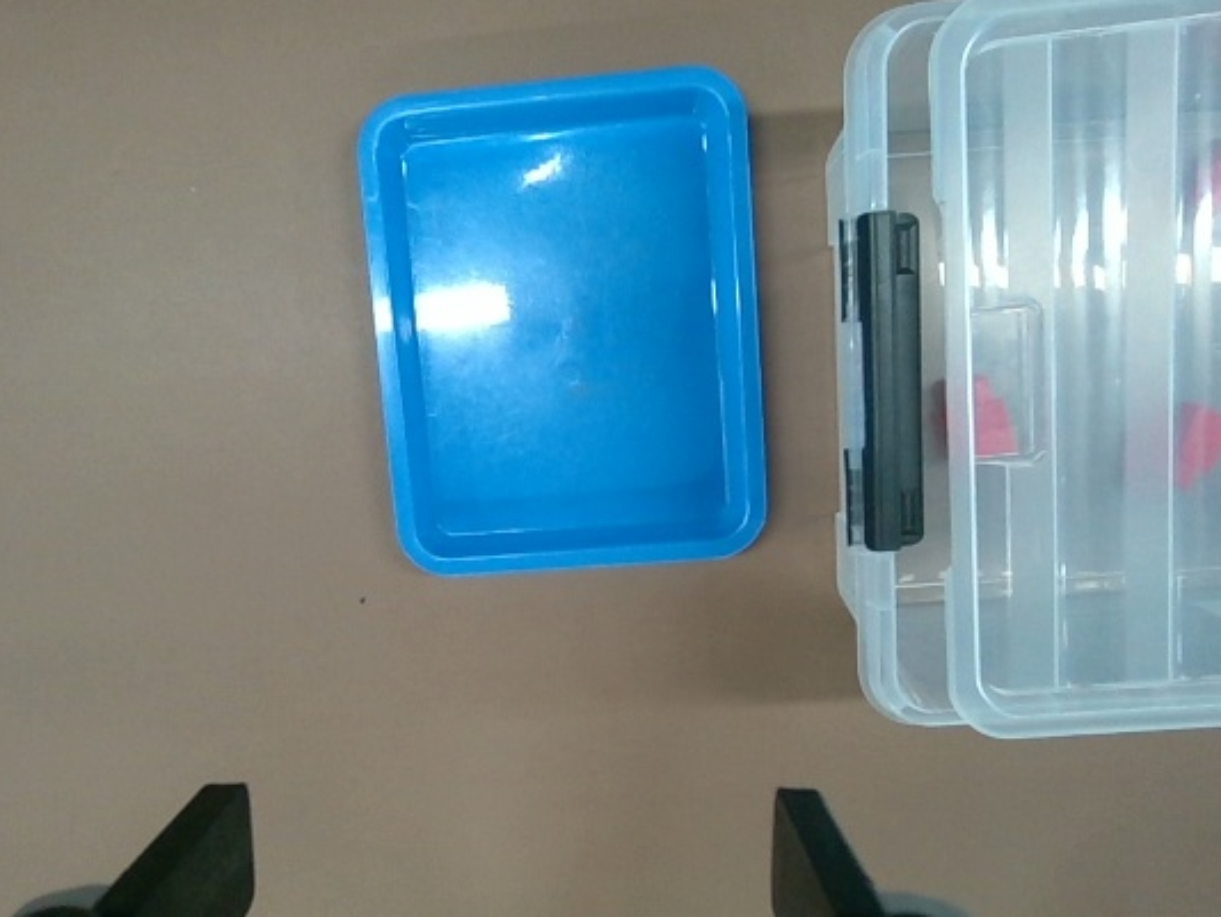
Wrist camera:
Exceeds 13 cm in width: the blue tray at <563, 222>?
yes
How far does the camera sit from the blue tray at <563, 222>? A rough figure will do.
roughly 63 cm
